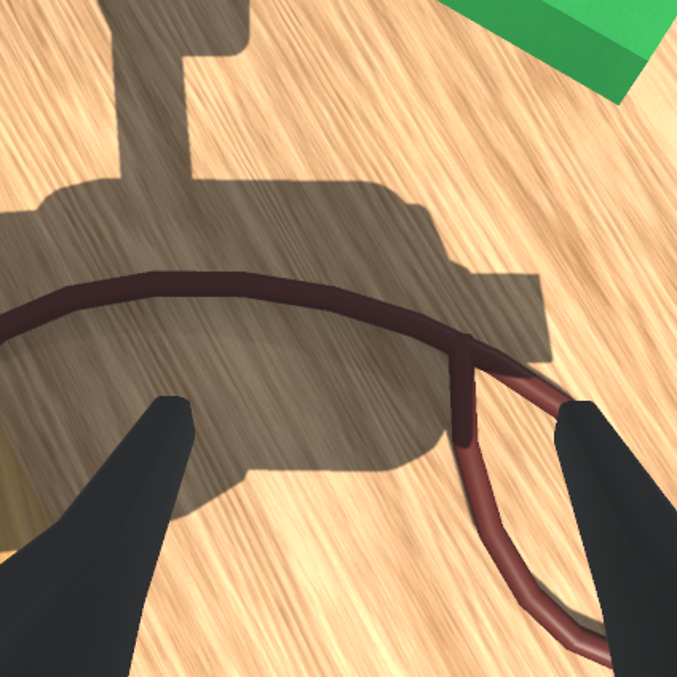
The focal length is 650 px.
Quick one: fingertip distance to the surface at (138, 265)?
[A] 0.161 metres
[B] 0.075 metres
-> B
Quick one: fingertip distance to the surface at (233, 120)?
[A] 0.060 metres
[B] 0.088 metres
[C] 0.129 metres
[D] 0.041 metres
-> B
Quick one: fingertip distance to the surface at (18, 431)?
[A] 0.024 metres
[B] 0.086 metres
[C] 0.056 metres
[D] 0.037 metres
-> B
